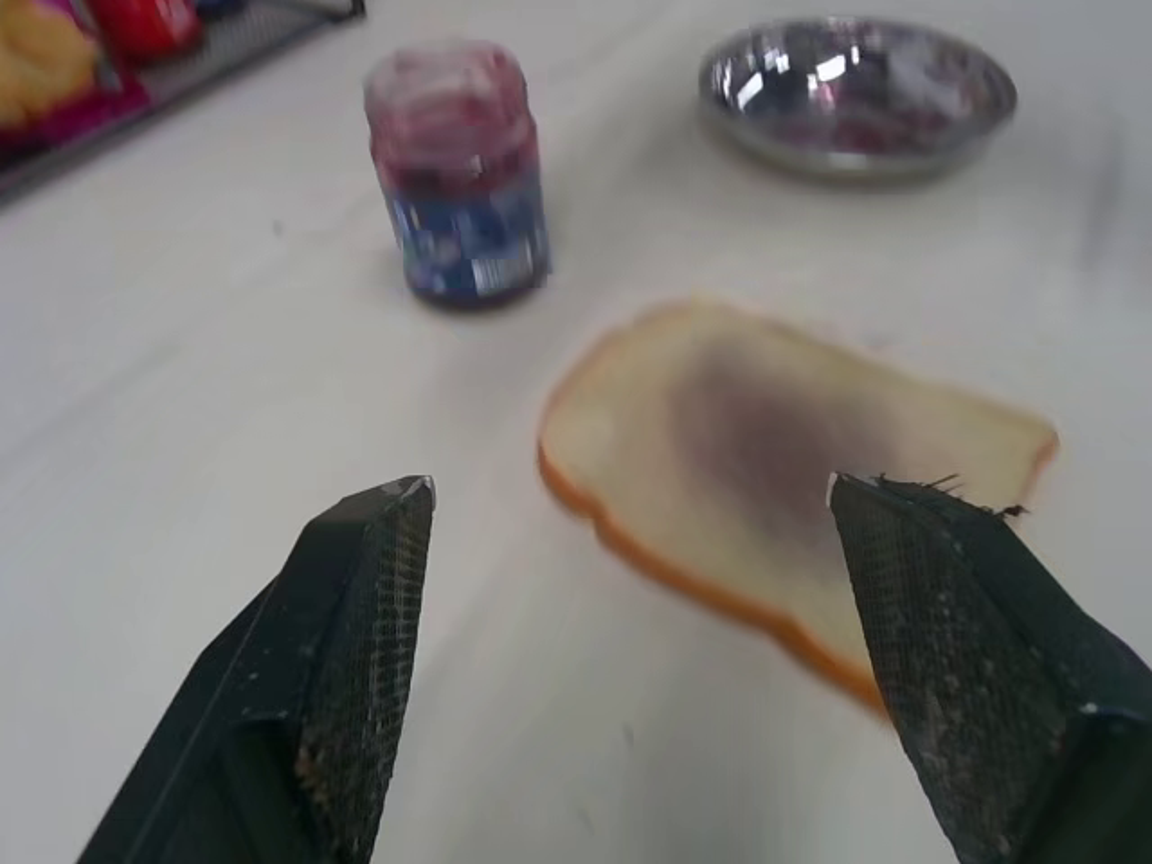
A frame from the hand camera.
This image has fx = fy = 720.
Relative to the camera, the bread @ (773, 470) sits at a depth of 20.5 cm.
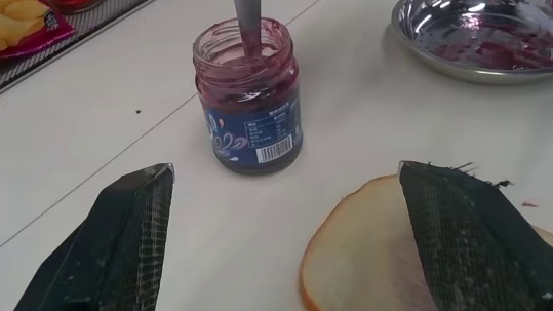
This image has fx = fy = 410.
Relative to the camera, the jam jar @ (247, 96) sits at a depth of 20.2 cm.
